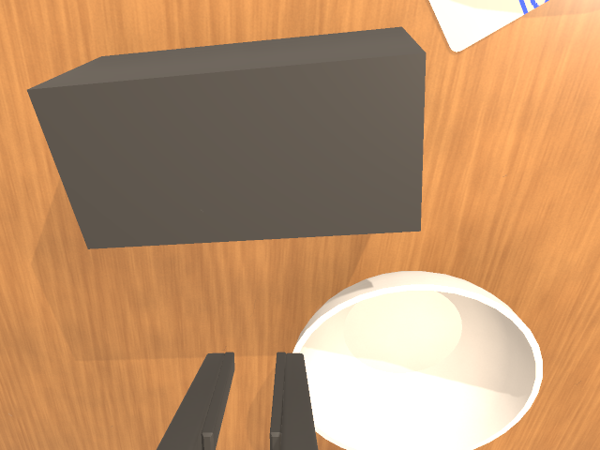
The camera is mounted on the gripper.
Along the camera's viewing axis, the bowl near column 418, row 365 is 0.260 meters out.
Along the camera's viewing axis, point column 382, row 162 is 0.150 meters out.
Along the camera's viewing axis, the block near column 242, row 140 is 0.149 meters out.
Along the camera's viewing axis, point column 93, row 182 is 0.160 meters out.
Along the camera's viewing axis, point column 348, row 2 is 0.176 meters out.
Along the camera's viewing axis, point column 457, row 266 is 0.232 meters out.
